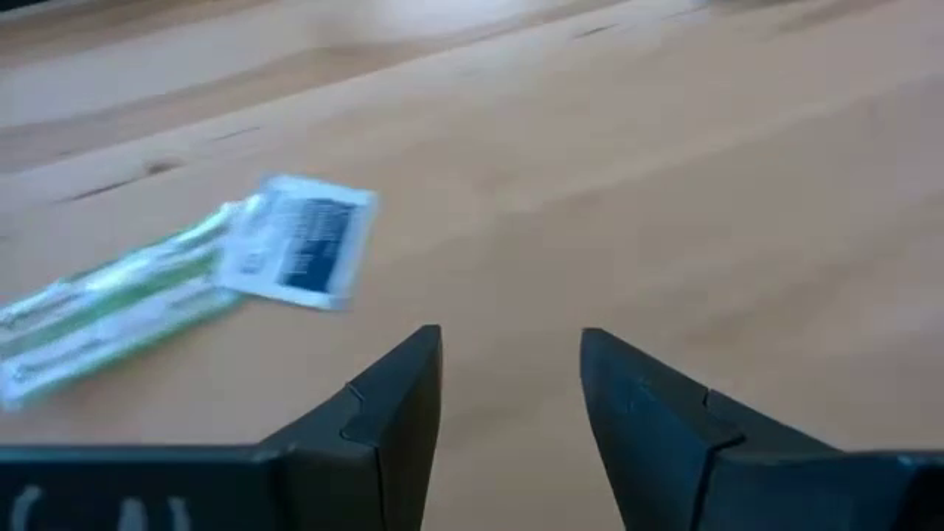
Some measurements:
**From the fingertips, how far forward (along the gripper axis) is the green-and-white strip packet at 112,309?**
0.063 m

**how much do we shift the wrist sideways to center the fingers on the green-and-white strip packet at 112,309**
0.145 m left

